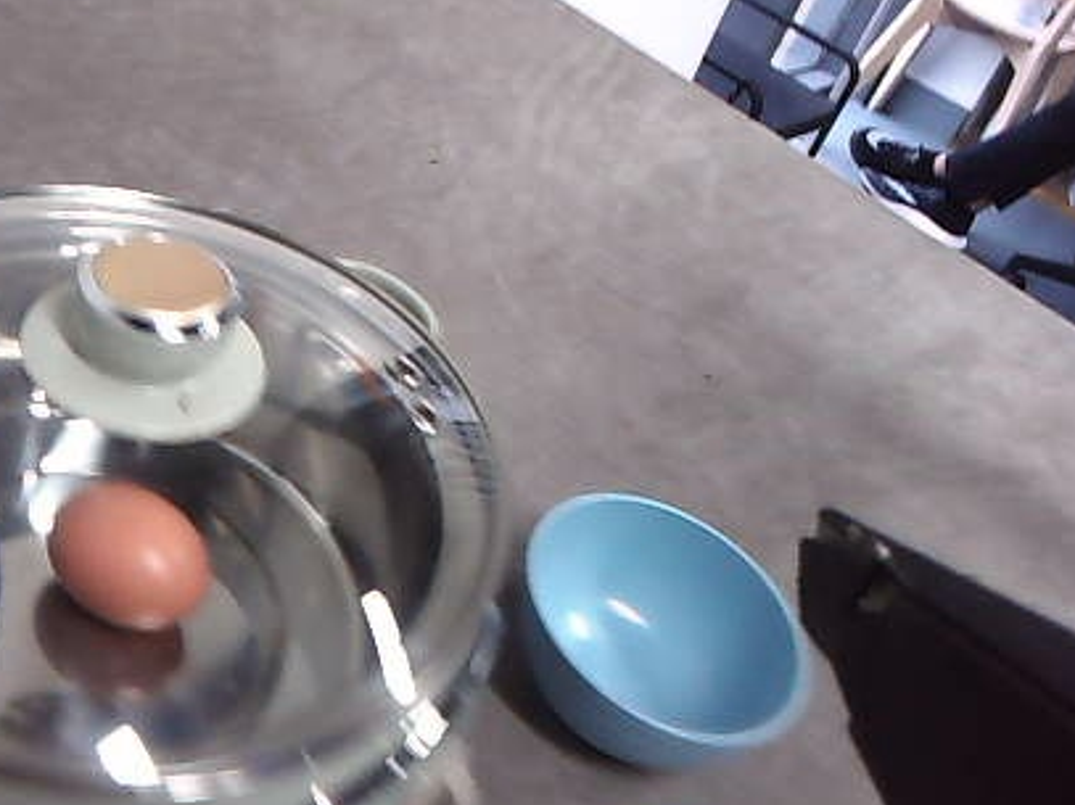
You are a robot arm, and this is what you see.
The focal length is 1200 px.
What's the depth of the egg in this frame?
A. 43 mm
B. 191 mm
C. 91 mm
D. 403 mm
D. 403 mm
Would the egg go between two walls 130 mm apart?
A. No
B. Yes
B. Yes
